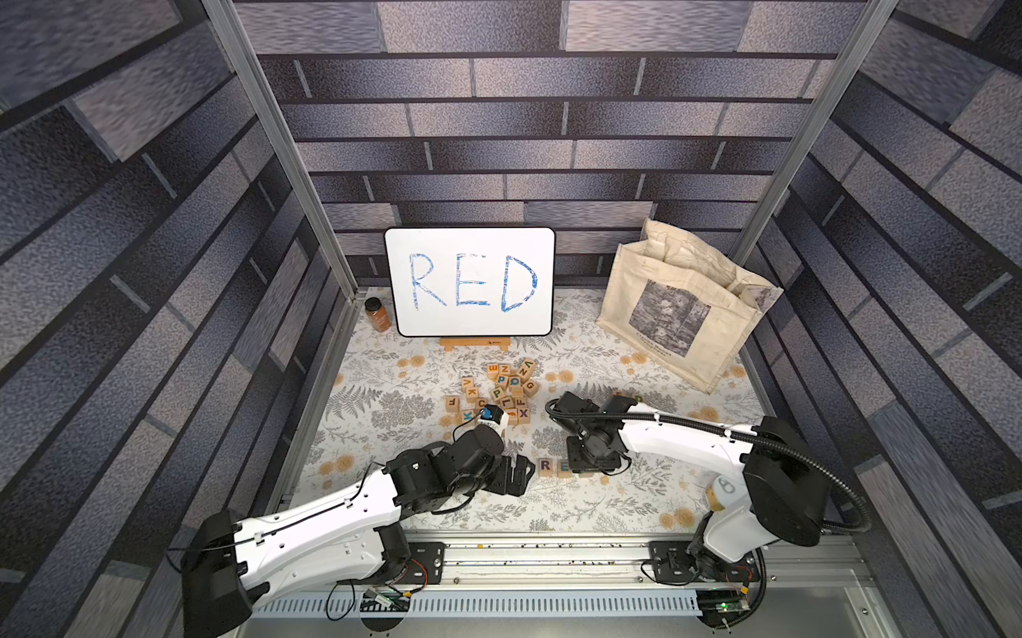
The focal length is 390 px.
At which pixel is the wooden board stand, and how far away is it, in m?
(504, 343), 1.058 m
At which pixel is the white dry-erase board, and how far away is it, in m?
(448, 281), 0.984 m
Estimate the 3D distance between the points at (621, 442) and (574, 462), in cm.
18.5
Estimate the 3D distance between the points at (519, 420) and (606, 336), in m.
0.373
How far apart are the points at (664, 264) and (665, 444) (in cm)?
48.7
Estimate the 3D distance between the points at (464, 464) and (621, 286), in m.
0.633
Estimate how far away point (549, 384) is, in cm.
102.1
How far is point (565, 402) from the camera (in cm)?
69.7
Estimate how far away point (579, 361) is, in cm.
106.2
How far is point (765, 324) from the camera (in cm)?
105.2
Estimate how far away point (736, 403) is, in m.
0.983
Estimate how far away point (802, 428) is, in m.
0.916
